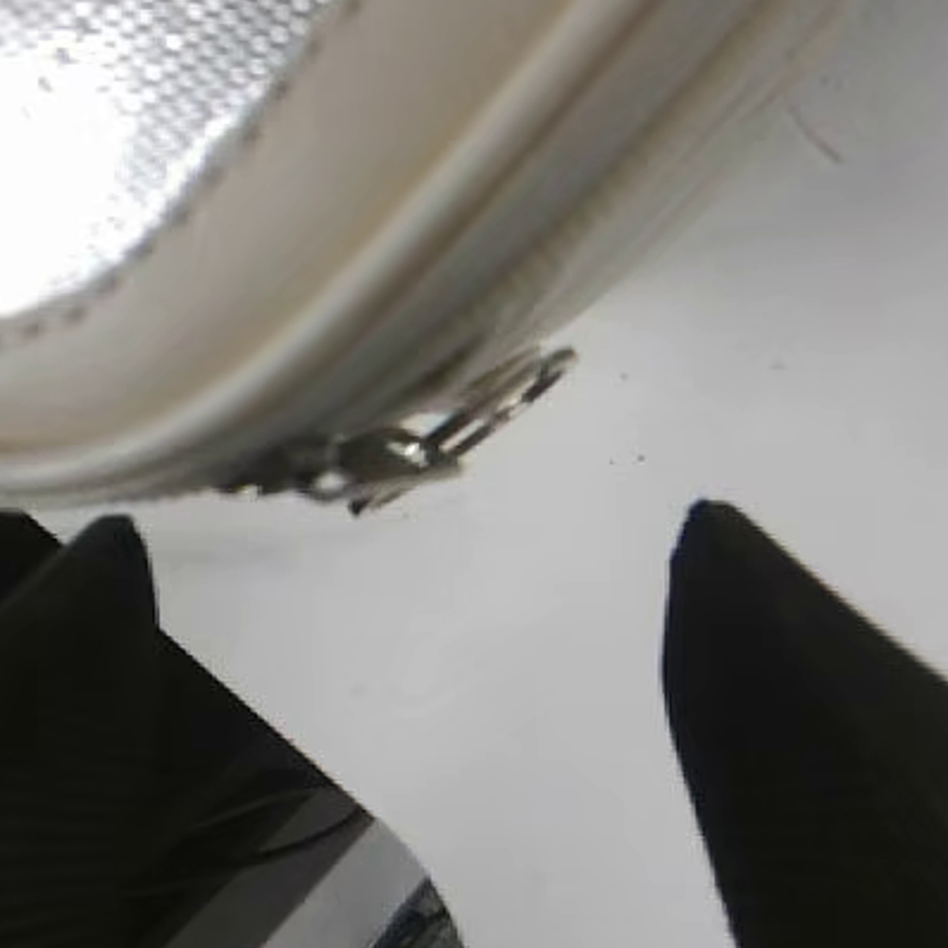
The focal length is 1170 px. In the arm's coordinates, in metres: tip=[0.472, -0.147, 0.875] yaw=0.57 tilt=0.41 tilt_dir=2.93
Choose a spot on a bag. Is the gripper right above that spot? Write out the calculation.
Bag: at (103, 167)
Where the gripper would land: (560, 431)
Error right in the picture: about -0.009 m
Error up in the picture: about 0.044 m
Picture right, in the arm's axes = (cos(yaw), sin(yaw)) = (cos(0.57), sin(0.57)) = (0.842, 0.540)
Picture up, in the arm's axes = (-sin(yaw), cos(yaw)) = (-0.540, 0.842)
Move = error right * picture right + error up * picture up = -0.009 * (0.842, 0.540) + 0.044 * (-0.540, 0.842) = (-0.031, 0.032) m
Goal = tip + move = (0.472, -0.147) + (-0.031, 0.032) = (0.441, -0.115) m
Distance to move = sqrt((-0.031)^2 + 0.032^2) = 0.045 m
Lined up (within 0.02 m)? 0.045 >= 0.02, so no
